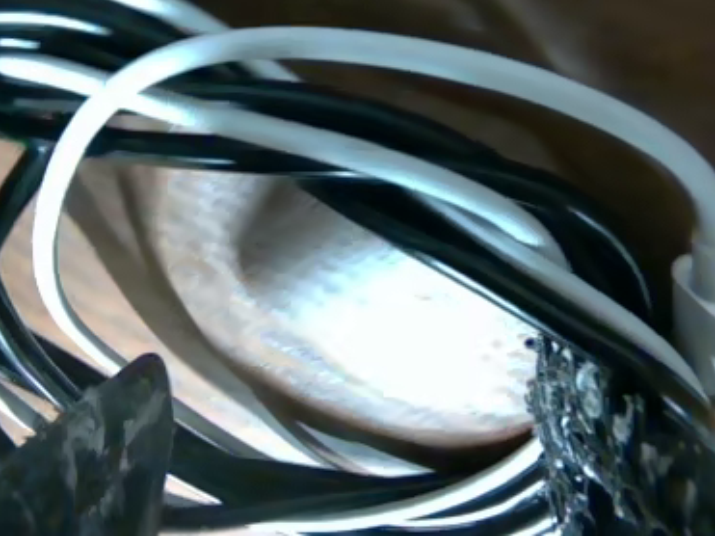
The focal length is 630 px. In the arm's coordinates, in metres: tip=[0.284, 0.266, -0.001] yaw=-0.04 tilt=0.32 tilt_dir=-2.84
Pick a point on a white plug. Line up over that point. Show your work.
White plug: at (714, 322)
Going straight down, the gripper lands at: (368, 359)
Gap right in the picture ≈ 0.044 m
Gap up in the picture ≈ 0.027 m
Picture right, in the arm's axes = (cos(yaw), sin(yaw)) = (cos(-0.04), sin(-0.04)) = (0.999, -0.040)
Picture up, in the arm's axes = (-sin(yaw), cos(yaw)) = (0.040, 0.999)
Move = gap right × picture right + gap up × picture up = 0.044 × (0.999, -0.040) + 0.027 × (0.040, 0.999) = (0.045, 0.025) m
Target = tip + move = (0.284, 0.266) + (0.045, 0.025) = (0.329, 0.291) m
Distance to move = √(0.045² + 0.025²) = 0.051 m
Lined up already (within 0.02 m)? 0.051 ≥ 0.02, so no
